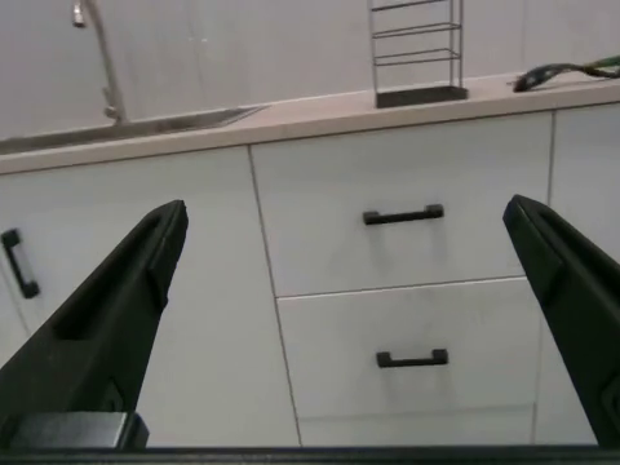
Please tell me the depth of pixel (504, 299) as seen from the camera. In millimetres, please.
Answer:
Looks like 583 millimetres.
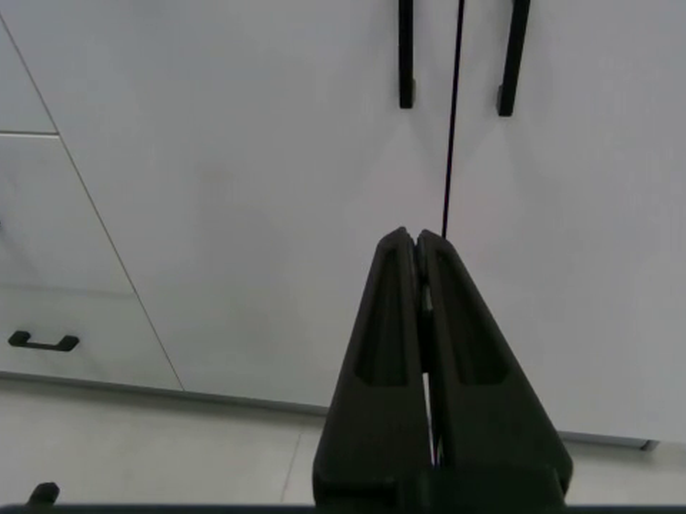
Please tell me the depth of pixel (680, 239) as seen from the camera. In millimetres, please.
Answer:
Looks like 389 millimetres.
